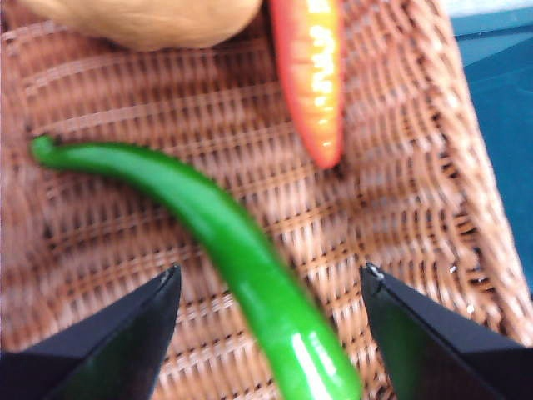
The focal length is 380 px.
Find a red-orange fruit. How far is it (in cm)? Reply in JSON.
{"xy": [312, 75], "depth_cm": 15.7}
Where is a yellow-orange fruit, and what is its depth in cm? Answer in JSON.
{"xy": [150, 21], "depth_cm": 13.9}
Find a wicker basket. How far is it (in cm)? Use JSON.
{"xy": [392, 191], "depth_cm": 16.6}
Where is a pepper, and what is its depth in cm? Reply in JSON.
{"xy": [242, 251], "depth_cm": 14.4}
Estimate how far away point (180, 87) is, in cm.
17.6
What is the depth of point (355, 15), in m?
0.162
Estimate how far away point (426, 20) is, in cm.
14.4
